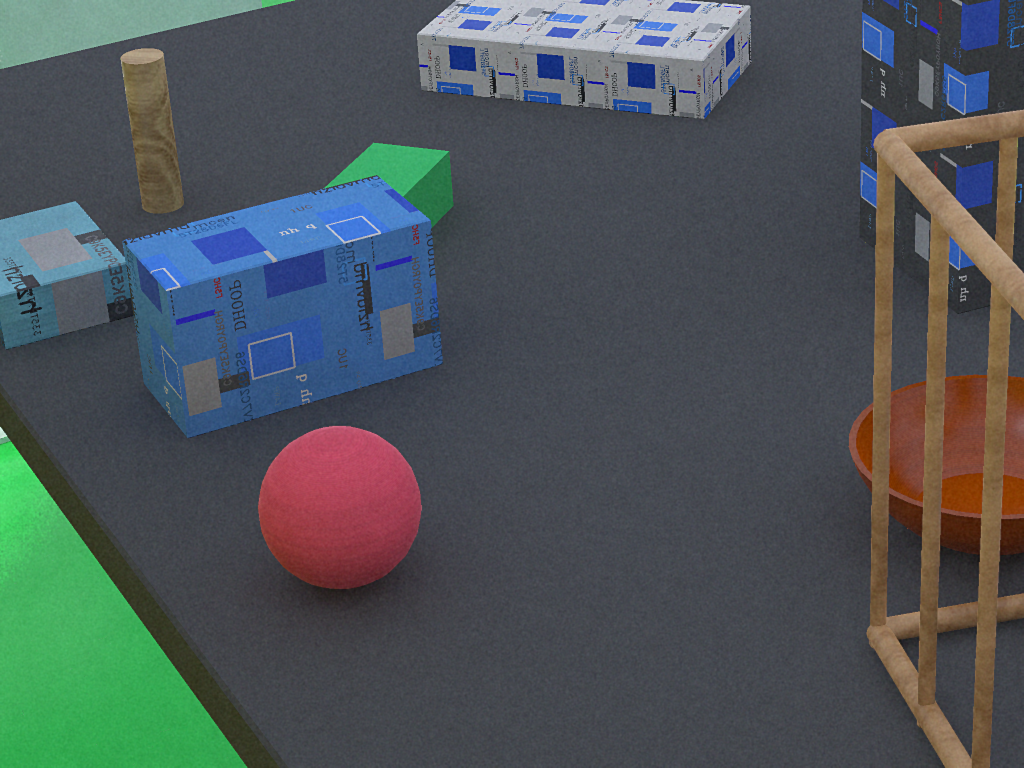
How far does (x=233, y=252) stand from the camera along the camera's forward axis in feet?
3.630

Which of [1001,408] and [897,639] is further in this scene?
[897,639]

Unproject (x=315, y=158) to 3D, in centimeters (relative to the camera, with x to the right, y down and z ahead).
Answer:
(-11.3, -13.0, 138.9)

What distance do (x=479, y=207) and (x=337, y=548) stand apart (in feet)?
1.293

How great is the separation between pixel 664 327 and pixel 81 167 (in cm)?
40.0

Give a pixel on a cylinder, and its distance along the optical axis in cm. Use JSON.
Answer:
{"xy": [152, 130], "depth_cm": 131.2}

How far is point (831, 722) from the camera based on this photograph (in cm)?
90.2

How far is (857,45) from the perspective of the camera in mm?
1492

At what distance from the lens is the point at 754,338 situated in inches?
45.99

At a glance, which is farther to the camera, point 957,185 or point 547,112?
point 547,112

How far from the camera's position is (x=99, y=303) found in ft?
3.989

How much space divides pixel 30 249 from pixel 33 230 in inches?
0.90

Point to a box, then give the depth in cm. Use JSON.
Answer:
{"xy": [589, 53], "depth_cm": 141.2}

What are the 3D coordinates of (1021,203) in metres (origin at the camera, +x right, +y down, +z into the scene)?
(0.245, -0.087, 1.161)

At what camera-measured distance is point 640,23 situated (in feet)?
4.732

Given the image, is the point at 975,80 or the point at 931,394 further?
the point at 975,80

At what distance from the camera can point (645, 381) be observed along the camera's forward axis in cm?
113.7

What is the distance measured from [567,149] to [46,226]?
30.4 cm

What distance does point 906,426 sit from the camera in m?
1.040
